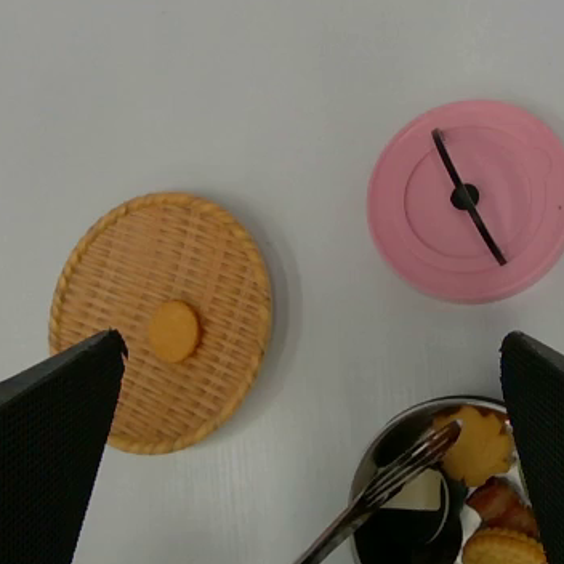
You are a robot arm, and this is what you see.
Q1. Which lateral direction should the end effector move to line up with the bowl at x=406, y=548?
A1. right

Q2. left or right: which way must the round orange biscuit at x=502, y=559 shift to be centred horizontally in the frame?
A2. left

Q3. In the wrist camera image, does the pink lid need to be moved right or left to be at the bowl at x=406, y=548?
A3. left

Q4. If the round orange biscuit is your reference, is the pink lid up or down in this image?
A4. up

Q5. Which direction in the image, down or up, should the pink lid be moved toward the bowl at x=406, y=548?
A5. down

